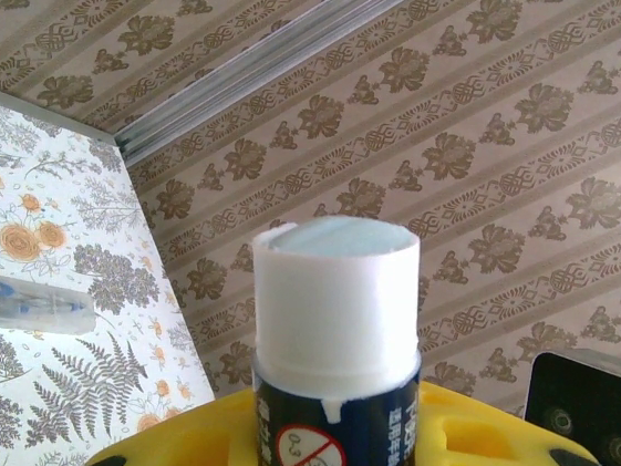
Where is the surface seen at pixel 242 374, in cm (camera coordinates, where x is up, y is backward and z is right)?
(-21.5, -65.2, -10.2)

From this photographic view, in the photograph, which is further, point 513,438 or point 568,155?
point 568,155

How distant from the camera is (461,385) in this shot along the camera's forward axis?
1.837 ft

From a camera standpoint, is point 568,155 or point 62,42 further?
point 568,155

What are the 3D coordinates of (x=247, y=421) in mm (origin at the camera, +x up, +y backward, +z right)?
(-33, -74, -11)

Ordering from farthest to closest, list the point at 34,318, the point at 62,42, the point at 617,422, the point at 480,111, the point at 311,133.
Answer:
the point at 311,133 > the point at 480,111 > the point at 62,42 > the point at 34,318 > the point at 617,422

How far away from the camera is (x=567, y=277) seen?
533 millimetres

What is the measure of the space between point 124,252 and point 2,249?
16.1 centimetres

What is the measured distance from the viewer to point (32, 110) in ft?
1.801

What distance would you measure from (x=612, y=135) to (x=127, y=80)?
647 millimetres

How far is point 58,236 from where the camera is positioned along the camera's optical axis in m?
0.480

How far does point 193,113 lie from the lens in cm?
69.7

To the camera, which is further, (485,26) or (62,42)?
(485,26)

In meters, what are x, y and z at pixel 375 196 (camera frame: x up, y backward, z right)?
(0.052, -0.614, 0.093)

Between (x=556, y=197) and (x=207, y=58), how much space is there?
1.703 ft

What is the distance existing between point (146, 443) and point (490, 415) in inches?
2.25

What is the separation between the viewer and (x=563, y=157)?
0.545 meters

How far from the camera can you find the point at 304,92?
65.7 cm

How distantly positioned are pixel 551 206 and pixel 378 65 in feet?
1.016

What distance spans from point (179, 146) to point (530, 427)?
71.7 cm

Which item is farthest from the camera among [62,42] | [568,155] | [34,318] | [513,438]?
[568,155]

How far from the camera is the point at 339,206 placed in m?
0.629

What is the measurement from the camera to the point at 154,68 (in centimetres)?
60.9
